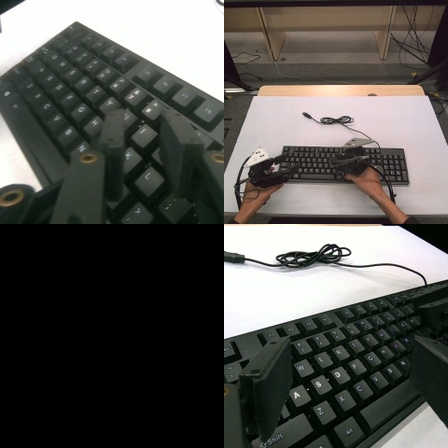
(1) Does the keyboard near x=67, y=93 lie farther from the camera than the surface at x=181, y=99? Reply YES or NO.
Solution: YES
(2) the surface at x=17, y=150 or the surface at x=117, y=205 nearer to camera
Solution: surface at x=117, y=205
(3) How far back from the lens is the surface at x=83, y=46 in centimetres?
Solution: 21.6
(4) i need the depth for the surface at x=157, y=139
(in centimetres)
Solution: 13.2
(5) which one closer to camera, the surface at x=195, y=51 or the surface at x=47, y=149?
Solution: surface at x=47, y=149
(6) Distance, the surface at x=181, y=99 to the keyboard near x=67, y=93 in centimetres?
Solution: 9.6
